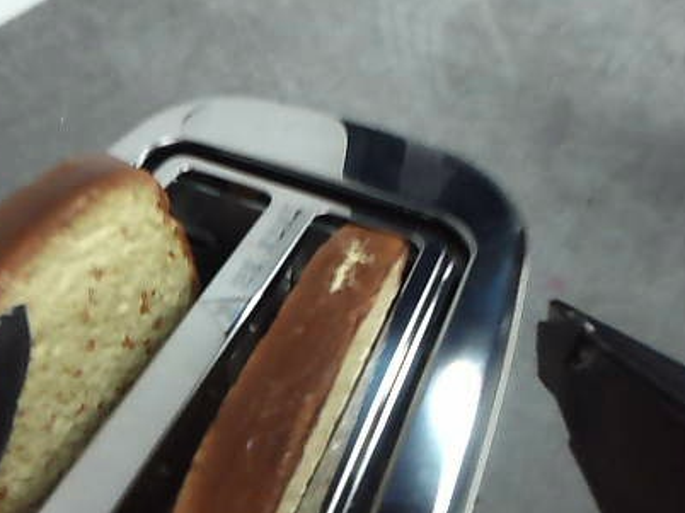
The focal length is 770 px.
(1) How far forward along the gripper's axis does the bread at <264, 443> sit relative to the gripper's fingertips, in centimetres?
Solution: 1.1
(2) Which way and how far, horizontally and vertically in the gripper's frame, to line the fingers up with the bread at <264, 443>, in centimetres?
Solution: left by 0.4, down by 3.3
